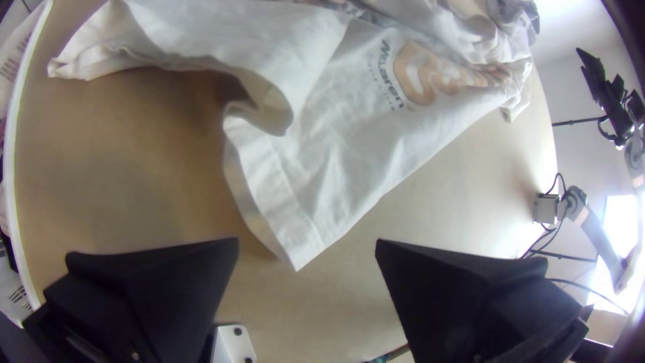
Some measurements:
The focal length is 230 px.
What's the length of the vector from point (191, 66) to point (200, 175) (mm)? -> 85mm
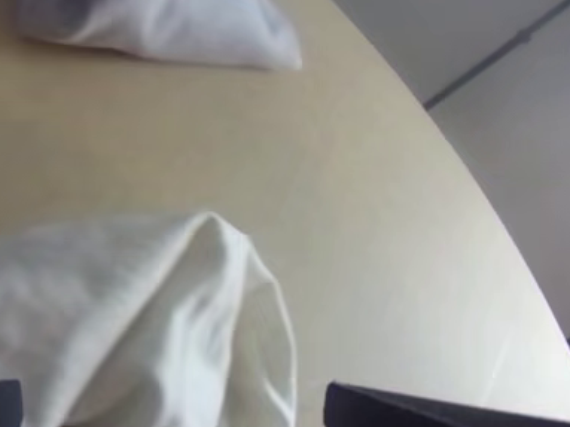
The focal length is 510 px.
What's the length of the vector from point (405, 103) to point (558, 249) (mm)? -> 1004mm
